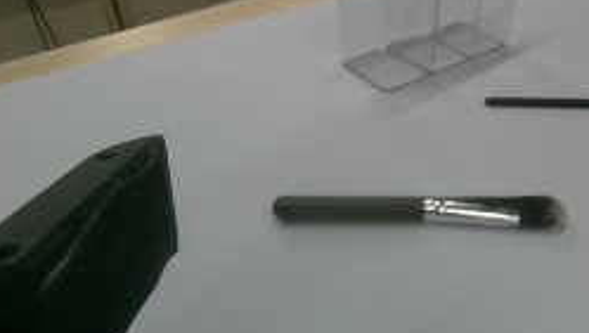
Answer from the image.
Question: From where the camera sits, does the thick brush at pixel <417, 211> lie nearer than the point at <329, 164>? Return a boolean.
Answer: True

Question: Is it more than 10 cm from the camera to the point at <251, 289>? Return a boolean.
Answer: True

